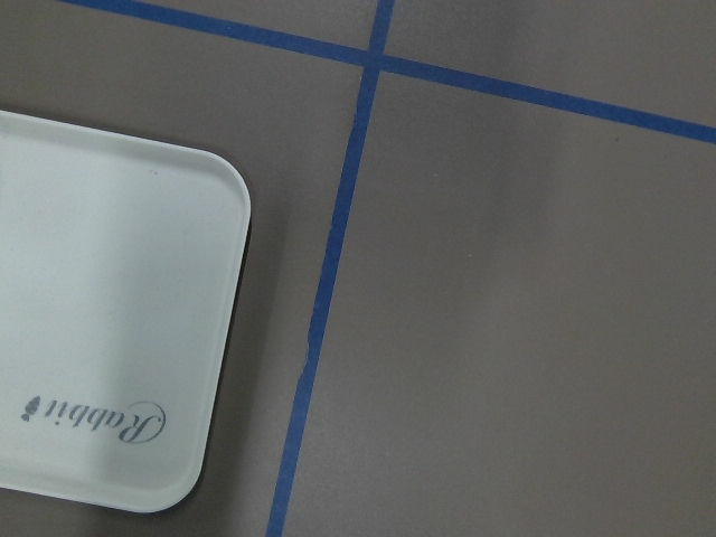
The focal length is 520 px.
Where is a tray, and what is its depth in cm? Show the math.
Pixel: (101, 291)
Edge pixels: (63, 498), (131, 137)
Apparent size = sqrt((131 - 63)**2 + (498 - 137)**2) = 367 px
Actual size ~ 22.7 cm
Distance = focal length * actual size / apparent size = 520 * 22.7 / 367 = 32.2 cm
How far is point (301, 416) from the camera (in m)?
0.328
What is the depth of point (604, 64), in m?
0.329
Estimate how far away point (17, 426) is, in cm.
32.1
